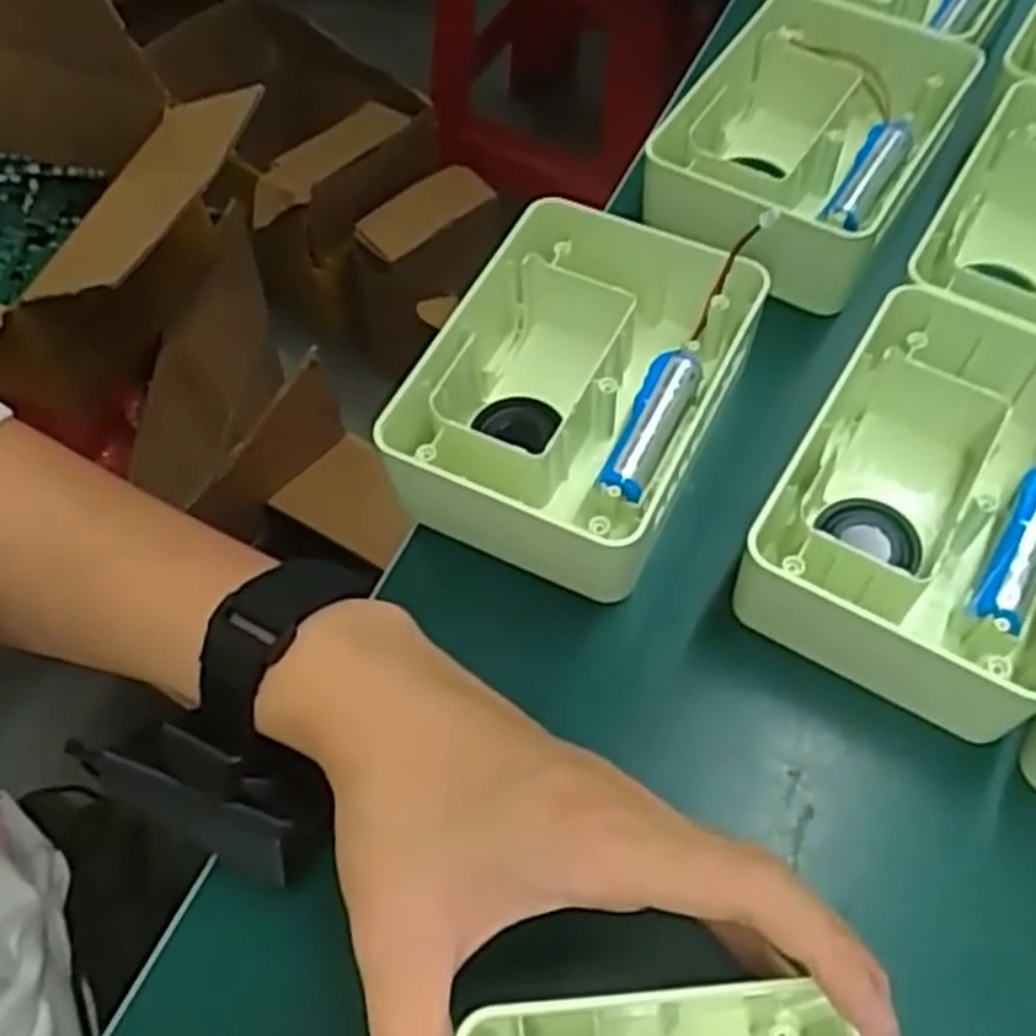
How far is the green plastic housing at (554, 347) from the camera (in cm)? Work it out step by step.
Edge pixels: (644, 224), (484, 552)
Real size ≈ 14.5 cm
Size in pixels = √((644 - 484)² + (552 - 224)²) = 365 px
Focal length ≈ 980 px
Depth = focal length × real size / size in pixels = 980 × 14.5 / 365 = 38.9 cm
